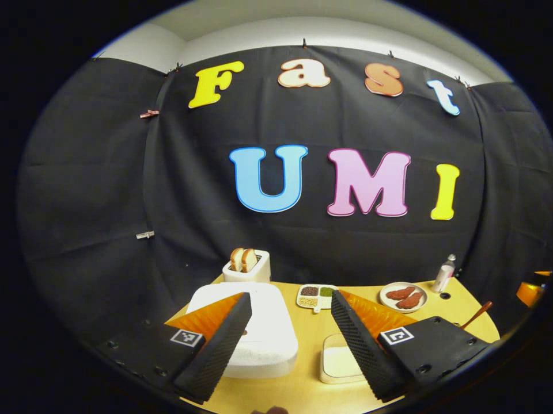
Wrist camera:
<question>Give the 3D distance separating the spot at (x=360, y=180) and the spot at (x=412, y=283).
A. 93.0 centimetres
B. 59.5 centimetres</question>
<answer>B</answer>
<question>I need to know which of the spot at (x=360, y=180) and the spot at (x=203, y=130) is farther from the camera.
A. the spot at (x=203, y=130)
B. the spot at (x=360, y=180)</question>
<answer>A</answer>
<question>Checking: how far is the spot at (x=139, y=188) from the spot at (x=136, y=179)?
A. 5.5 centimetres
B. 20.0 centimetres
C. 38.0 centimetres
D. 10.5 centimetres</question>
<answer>A</answer>
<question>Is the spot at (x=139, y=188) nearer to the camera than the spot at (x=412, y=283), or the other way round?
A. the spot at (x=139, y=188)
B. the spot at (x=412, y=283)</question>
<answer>B</answer>
